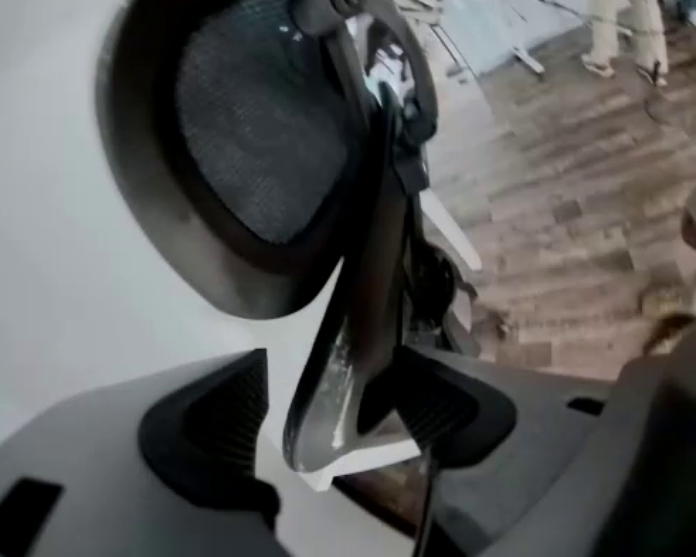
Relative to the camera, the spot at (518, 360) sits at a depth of 67.7 centimetres.
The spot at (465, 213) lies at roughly 104.2 centimetres from the camera.
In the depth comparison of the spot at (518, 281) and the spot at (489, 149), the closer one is the spot at (518, 281).
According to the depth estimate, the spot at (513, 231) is 83.5 centimetres from the camera.
